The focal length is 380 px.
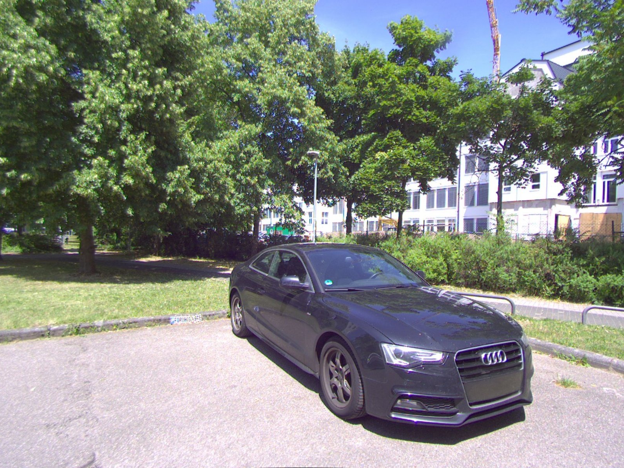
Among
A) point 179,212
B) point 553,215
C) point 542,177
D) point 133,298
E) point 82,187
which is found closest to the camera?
point 133,298

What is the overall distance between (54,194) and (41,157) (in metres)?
1.09

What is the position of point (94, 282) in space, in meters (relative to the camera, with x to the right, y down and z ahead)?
(-5.81, 1.23, 10.12)

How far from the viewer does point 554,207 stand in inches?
1574

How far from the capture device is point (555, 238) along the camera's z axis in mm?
11128

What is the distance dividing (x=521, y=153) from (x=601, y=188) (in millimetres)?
34316

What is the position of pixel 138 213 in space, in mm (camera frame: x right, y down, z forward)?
(-4770, -525, 10443)

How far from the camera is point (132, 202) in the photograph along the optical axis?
10.6m

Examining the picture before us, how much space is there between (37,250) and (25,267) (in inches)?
405

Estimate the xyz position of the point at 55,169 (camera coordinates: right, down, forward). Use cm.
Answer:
(-656, -158, 971)

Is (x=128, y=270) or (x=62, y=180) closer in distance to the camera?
(x=62, y=180)

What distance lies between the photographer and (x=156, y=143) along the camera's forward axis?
12.0 meters

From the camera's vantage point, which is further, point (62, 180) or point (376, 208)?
point (376, 208)

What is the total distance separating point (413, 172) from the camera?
1375 centimetres

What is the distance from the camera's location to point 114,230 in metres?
31.7

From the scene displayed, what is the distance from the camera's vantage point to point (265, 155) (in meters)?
16.5

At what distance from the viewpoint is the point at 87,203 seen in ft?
31.5

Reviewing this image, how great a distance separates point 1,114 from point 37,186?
5.66ft

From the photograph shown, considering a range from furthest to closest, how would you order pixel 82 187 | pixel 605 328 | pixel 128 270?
pixel 128 270
pixel 82 187
pixel 605 328

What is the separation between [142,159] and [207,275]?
423 centimetres

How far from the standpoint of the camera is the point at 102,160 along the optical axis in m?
9.30

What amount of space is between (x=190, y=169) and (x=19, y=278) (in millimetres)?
5519

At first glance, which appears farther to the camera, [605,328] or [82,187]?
[82,187]
